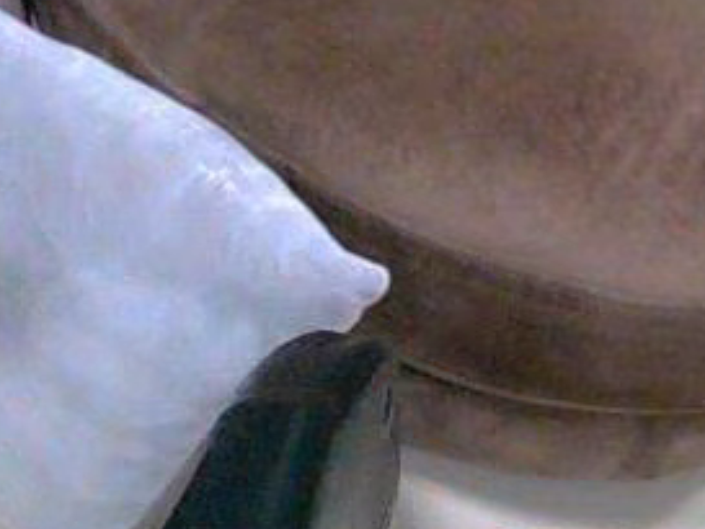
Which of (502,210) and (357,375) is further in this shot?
(502,210)

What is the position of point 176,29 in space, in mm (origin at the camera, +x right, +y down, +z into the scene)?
(-97, -133, 615)

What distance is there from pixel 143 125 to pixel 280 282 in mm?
113

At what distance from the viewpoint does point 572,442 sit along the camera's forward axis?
741mm

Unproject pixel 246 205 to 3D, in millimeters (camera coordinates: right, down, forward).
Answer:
(-50, -29, 533)

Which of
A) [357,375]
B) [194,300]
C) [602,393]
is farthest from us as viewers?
[602,393]

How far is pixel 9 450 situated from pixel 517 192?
334 mm

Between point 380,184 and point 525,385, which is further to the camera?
point 525,385

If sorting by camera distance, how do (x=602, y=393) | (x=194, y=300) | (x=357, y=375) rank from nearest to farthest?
1. (x=357, y=375)
2. (x=194, y=300)
3. (x=602, y=393)

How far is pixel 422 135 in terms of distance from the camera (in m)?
0.568

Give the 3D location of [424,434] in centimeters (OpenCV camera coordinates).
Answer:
(5.6, 13.0, 79.1)

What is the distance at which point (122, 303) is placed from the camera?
0.542 metres

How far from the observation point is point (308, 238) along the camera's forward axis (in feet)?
1.718

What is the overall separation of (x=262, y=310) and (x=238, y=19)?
0.182 metres

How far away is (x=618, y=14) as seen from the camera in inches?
23.68

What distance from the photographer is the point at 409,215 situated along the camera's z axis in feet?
1.874

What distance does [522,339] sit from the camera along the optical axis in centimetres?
61.6

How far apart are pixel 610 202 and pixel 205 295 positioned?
218 millimetres

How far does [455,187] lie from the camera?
562 millimetres

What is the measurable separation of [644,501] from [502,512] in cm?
12.4

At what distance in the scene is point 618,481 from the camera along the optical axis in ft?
2.848

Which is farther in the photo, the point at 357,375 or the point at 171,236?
the point at 171,236

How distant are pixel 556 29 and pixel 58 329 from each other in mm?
315
